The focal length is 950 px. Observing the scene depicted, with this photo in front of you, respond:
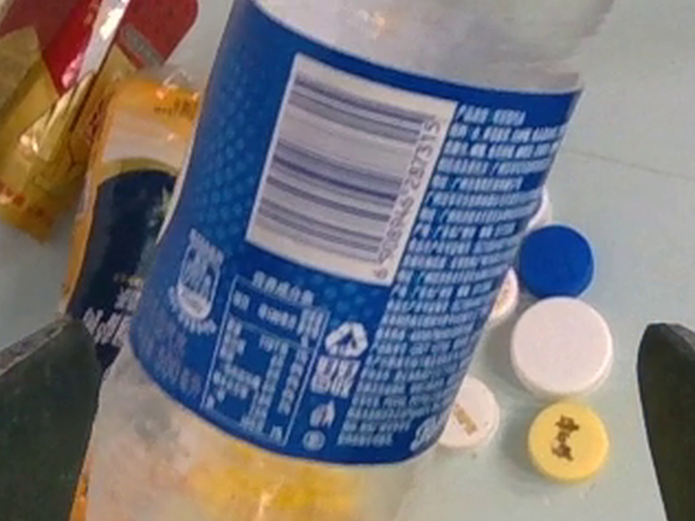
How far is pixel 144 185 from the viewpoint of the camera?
0.383 meters

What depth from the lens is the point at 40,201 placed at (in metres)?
0.416

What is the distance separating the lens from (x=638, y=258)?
381 millimetres

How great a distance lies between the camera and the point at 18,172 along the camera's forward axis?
0.406 metres

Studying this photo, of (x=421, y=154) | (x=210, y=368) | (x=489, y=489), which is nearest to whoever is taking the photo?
(x=421, y=154)

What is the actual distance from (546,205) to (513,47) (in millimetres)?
269

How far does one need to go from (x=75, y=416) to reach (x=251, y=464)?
3.6cm

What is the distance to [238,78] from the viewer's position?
0.480 feet

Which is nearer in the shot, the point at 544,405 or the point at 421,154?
the point at 421,154

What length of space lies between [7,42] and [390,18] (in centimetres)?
33.0

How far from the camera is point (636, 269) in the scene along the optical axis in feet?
1.246

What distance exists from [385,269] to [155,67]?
11.34 inches

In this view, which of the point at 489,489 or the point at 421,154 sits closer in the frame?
the point at 421,154

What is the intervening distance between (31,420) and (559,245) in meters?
0.287

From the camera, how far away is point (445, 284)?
0.155 meters

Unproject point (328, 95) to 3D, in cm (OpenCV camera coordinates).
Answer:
(-0.3, -2.4, 13.6)

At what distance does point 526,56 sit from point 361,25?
0.079ft

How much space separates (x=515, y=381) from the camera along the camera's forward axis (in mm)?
375

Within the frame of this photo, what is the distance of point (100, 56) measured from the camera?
413mm

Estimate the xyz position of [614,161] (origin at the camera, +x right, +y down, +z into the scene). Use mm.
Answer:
(113, -42, 397)

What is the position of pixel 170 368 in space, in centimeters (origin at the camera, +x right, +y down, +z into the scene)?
(-3.1, 1.9, 16.8)

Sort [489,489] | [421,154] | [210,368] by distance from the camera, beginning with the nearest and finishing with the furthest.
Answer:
[421,154] < [210,368] < [489,489]
